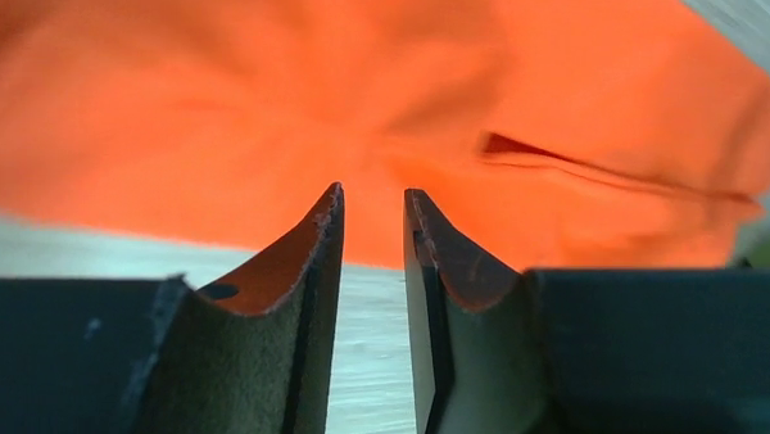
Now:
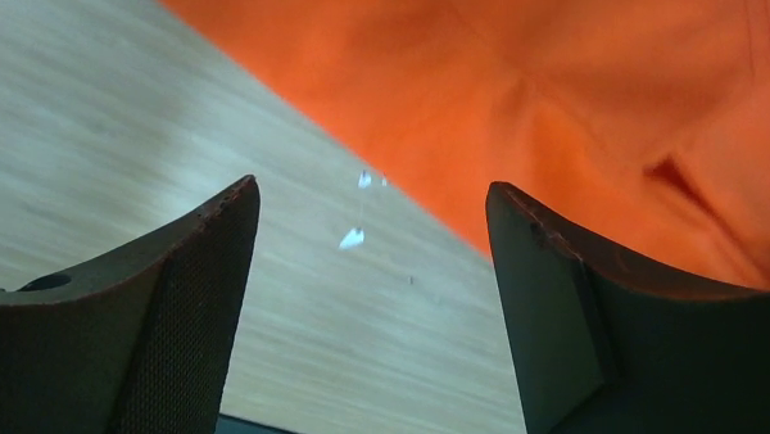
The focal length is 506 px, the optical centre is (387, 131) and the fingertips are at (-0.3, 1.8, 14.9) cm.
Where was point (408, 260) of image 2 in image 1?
[353, 332]
